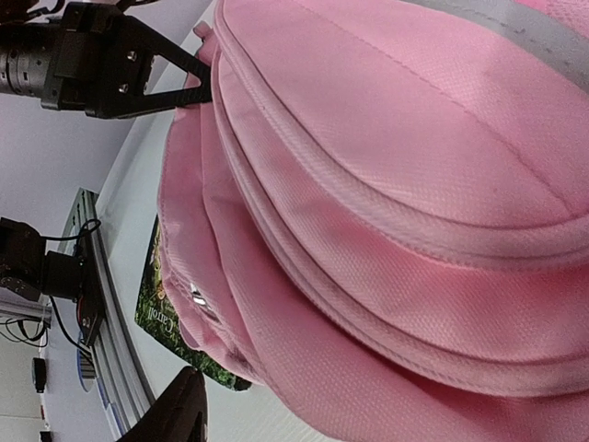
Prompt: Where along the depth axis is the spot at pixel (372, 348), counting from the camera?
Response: 8.3cm.

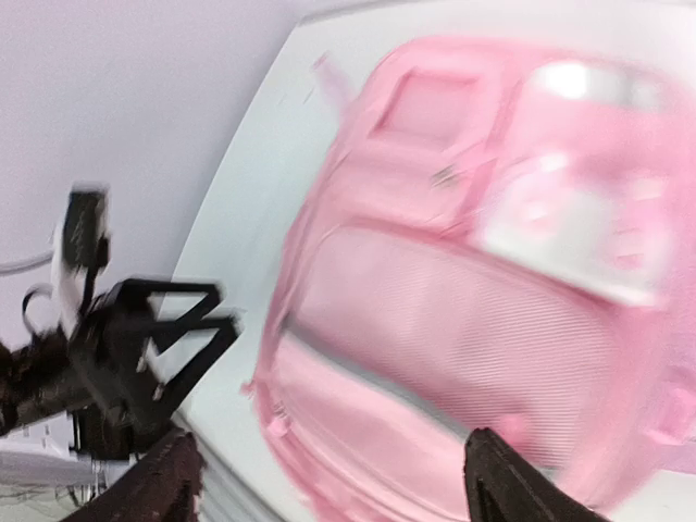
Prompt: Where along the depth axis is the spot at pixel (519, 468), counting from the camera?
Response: 7.4cm.

